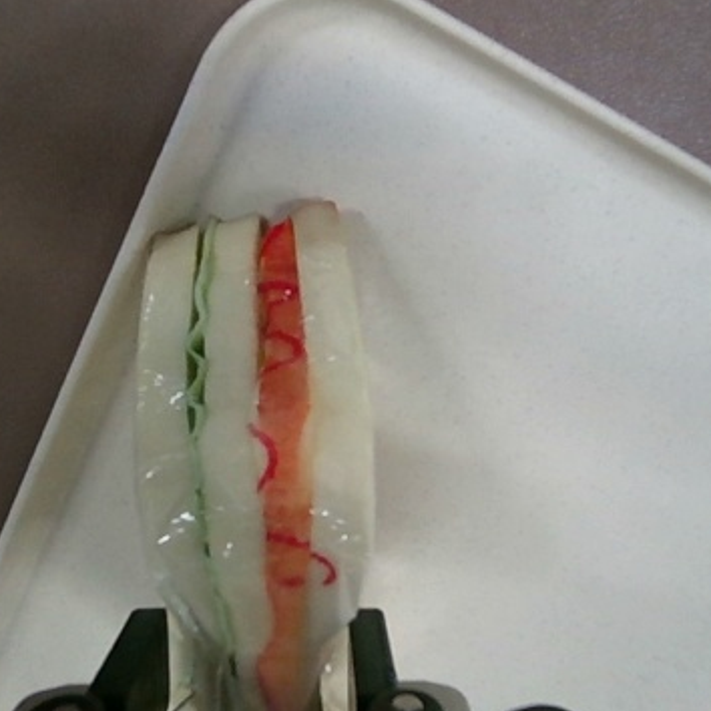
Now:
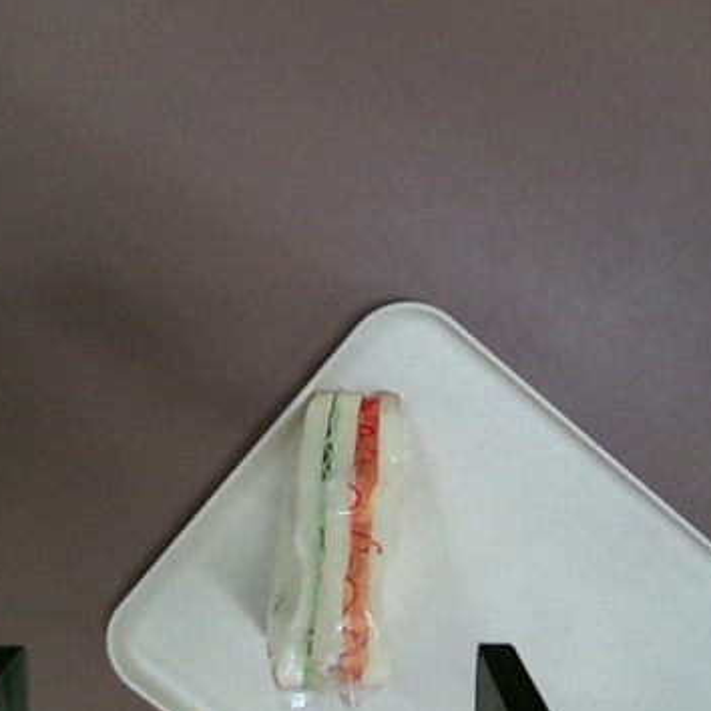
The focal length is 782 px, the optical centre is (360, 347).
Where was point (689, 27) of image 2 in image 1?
out of view
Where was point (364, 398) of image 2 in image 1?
[264, 225]
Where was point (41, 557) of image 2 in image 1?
out of view
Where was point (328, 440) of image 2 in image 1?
[194, 335]
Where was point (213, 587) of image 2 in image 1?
[96, 632]
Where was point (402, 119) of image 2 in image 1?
out of view
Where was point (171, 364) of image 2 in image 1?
out of view
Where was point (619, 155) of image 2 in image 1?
out of view
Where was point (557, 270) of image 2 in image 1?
out of view
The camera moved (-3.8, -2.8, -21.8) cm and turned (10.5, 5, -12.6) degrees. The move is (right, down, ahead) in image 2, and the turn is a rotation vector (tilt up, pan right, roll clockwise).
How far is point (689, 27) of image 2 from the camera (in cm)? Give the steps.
Match in image 1: out of view, so can't triangulate
Depth by eye ≈ 38.7 cm
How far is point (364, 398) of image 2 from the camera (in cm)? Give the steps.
Match in image 1: (264, 225)
Lens distortion: small
Without the rotation = (264, 225) rotated by (-10.5, -5, 12.6) degrees = (209, 342)
Parallax in x = 209 − 364 = -155 px
Pixels from centre = 209 − 360 = -151 px
Depth = (focal length × move right − pixels from centre × move ahead) / parallax = (782 × (-3.8) − (-151) × (-21.8)) / (-155) = (-2971.6 − 3291.8) / (-155) = -6263.4 / (-155) = 40.4 cm
